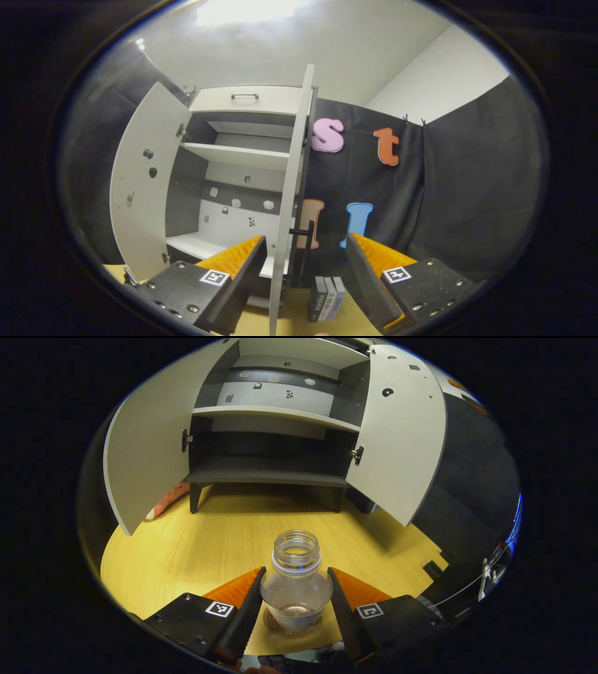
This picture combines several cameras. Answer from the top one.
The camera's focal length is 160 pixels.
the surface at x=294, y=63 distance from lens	146.7 cm
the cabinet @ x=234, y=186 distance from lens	75.3 cm
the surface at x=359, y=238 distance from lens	12.9 cm
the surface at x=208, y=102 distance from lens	52.2 cm
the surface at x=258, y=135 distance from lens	76.9 cm
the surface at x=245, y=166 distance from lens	77.4 cm
